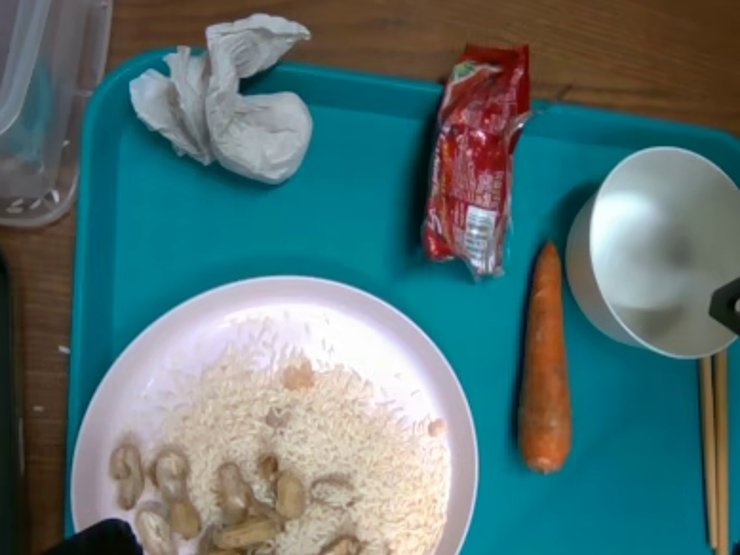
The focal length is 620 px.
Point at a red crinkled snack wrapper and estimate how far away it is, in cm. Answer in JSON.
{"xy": [484, 105], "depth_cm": 33.8}
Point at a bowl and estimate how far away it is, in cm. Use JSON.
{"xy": [661, 240], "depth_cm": 38.0}
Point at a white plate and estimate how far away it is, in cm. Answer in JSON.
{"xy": [335, 318], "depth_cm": 31.1}
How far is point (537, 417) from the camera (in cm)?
32.9
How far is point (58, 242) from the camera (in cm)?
28.5
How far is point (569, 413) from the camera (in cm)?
33.6
